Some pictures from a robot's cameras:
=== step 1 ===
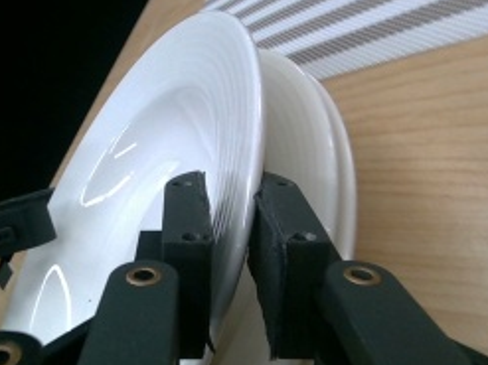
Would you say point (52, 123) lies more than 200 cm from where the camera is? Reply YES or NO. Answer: NO.
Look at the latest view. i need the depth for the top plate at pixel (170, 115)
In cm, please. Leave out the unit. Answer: 20.7
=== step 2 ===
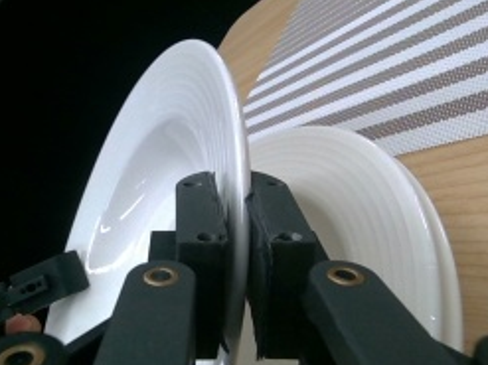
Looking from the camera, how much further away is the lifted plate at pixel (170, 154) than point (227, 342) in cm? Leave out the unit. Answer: 12.5
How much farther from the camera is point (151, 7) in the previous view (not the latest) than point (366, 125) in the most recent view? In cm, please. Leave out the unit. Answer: 30.3
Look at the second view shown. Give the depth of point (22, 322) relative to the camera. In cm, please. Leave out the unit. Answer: 24.0
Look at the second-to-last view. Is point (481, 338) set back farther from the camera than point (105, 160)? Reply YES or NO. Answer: NO.
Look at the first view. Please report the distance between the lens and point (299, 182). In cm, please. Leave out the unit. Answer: 11.6
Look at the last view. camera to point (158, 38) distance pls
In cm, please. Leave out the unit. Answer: 137.5
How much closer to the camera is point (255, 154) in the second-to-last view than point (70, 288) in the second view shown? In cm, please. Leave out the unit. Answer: 13.1
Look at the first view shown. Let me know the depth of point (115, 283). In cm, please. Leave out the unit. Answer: 6.5
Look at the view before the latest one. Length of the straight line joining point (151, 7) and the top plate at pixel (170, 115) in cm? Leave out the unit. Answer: 40.5
